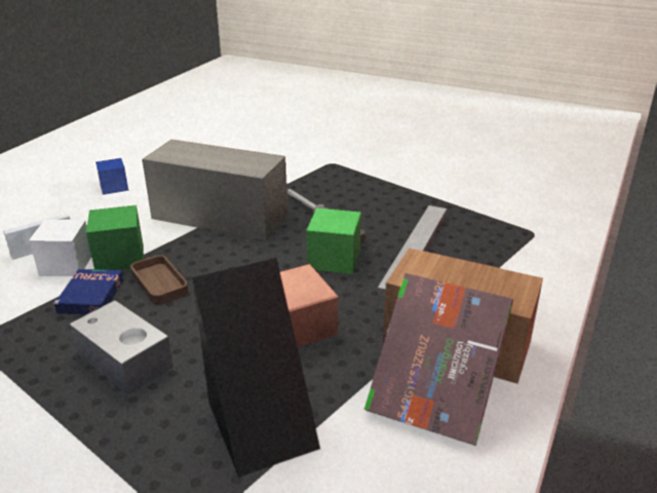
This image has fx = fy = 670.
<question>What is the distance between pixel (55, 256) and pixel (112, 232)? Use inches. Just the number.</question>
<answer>2.4</answer>
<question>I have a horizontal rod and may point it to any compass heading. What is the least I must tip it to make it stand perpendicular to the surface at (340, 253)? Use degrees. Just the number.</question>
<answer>0</answer>
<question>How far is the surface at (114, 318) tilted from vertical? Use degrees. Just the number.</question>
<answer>90</answer>
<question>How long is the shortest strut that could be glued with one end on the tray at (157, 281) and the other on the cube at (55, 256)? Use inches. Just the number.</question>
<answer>2.0</answer>
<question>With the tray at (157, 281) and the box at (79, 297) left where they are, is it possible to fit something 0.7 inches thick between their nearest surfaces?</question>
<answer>no</answer>
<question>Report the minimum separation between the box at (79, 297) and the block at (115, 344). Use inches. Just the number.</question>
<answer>1.2</answer>
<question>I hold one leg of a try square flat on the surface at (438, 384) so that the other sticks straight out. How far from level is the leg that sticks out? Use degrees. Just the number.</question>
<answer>49</answer>
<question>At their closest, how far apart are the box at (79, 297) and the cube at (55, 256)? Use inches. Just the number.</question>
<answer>0.3</answer>
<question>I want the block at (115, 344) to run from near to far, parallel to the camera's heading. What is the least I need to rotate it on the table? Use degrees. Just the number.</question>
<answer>49</answer>
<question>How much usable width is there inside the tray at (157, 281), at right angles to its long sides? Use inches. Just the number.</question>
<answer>1.3</answer>
